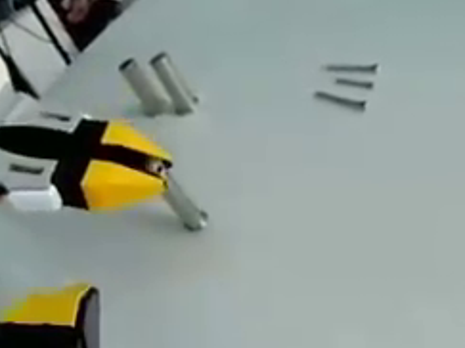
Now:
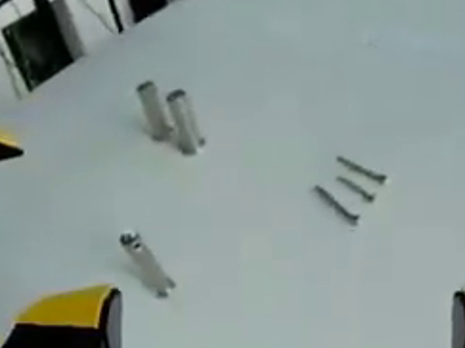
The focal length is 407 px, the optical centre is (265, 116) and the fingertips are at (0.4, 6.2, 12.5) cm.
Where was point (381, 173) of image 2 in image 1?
[371, 63]
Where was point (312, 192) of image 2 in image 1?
[314, 96]
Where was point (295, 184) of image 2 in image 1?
[295, 97]
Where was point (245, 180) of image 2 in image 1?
[248, 111]
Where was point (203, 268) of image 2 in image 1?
[234, 190]
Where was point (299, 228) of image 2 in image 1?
[313, 128]
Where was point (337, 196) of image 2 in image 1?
[338, 93]
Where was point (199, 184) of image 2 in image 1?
[206, 129]
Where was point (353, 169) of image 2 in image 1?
[342, 70]
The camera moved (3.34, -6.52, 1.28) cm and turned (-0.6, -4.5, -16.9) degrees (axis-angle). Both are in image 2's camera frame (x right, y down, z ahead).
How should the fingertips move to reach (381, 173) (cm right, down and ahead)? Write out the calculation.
Same point in image 1: (371, 63)
Lens distortion: small
Corrected for the turn = (371, 63) rotated by (0.6, 4.5, 16.9) degrees = (417, 96)
Parallax in y = 96 - 173 = -77 px
Pixels from centre = 96 - 116 = -20 px
Depth = (focal length * move down - pixels from centre * move ahead) / parallax = (407 * (-6.52) - (-20) * 1.28) / (-77) = (-2653.64 - (-25.6)) / (-77) = -2628.04 / (-77) = 34.1 cm
Right of the camera ≈ 10.0 cm
Down from the camera ≈ 4.9 cm
From the fingertips = (right, down, depth) - fingertips = (10.0, 4.9, 34.1) - (0.4, 6.2, 12.5) = (9.6, -1.3, 21.6) cm
Between the fingers? no
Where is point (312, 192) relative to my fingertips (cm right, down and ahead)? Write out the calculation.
Same point in image 1: (314, 96)
Lens distortion: small
Corrected for the turn = (314, 96) rotated by (0.6, 4.5, 16.9) degrees = (351, 112)
Parallax in y = 112 - 192 = -80 px
Pixels from centre = 112 - 116 = -4 px
Depth = (focal length * move down - pixels from centre * move ahead) / parallax = (407 * (-6.52) - (-4) * 1.28) / (-80) = (-2653.64 - (-5.12)) / (-80) = -2648.52 / (-80) = 33.1 cm
Right of the camera = (x - centre x) * depth / focal length = (312 - 265) * 33.1 / 407 = 3.8 cm
Down from the camera = (y - centre y) * depth / focal length = (192 - 116) * 33.1 / 407 = 6.2 cm
From the fingertips = (right, down, depth) - fingertips = (3.8, 6.2, 33.1) - (0.4, 6.2, 12.5) = (3.4, 0.0, 20.6) cm
Between the fingers? no
